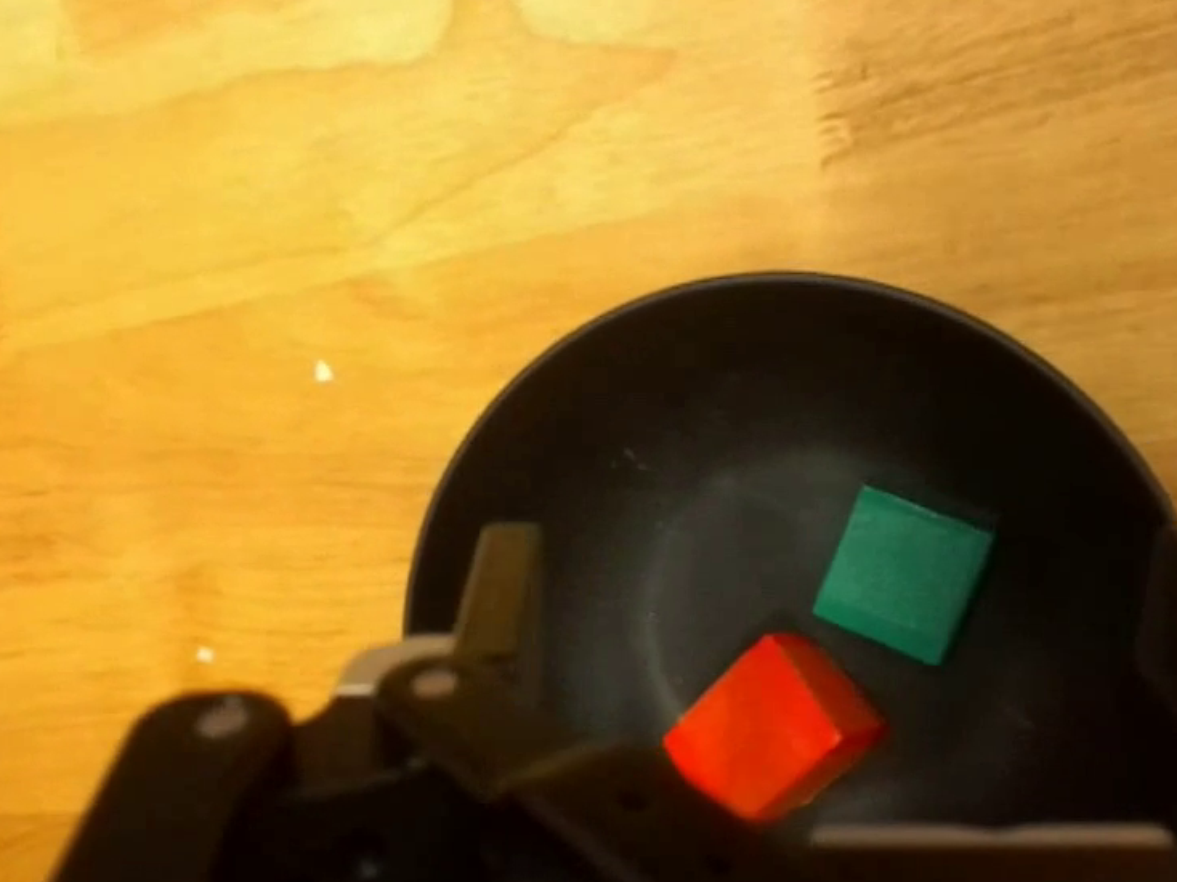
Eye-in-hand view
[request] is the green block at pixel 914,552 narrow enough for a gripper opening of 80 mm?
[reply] Yep
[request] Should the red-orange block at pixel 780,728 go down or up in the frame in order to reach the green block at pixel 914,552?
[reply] up
